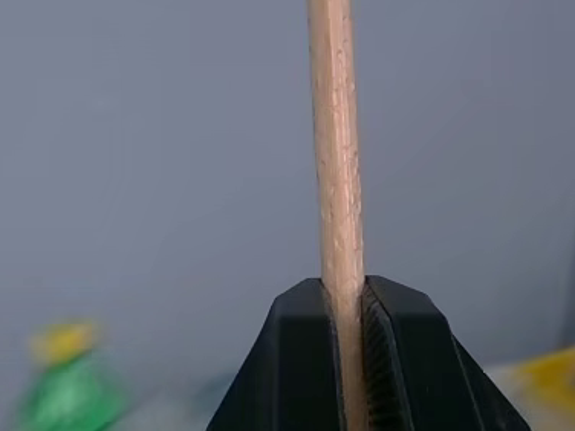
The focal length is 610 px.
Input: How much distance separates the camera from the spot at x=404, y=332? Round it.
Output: From the lens, the spot at x=404, y=332 is about 7 cm away.
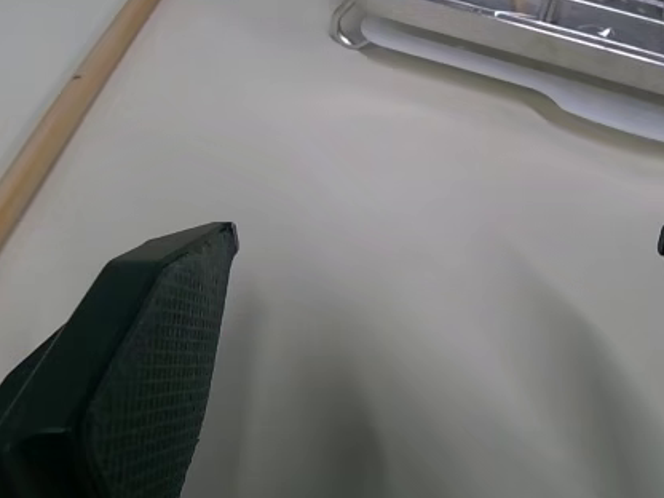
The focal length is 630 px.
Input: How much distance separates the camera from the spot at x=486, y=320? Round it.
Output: From the lens, the spot at x=486, y=320 is about 14 cm away.
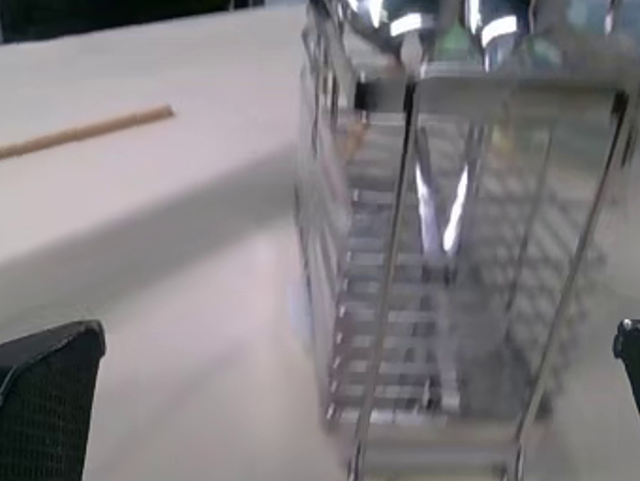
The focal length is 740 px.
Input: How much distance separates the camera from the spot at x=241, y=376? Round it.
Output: From the lens, the spot at x=241, y=376 is about 31 cm away.
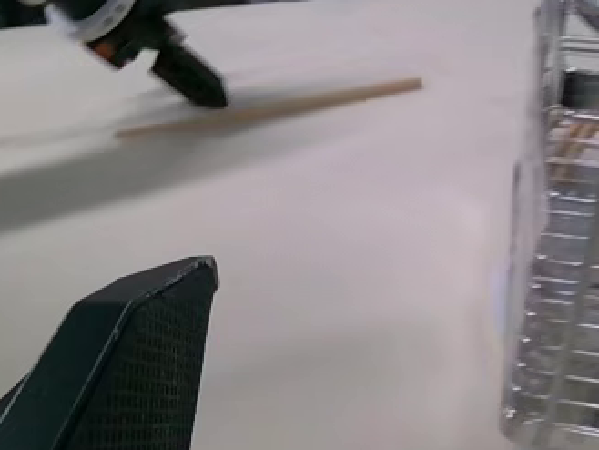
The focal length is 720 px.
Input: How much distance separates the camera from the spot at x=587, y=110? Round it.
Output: From the lens, the spot at x=587, y=110 is about 17 cm away.
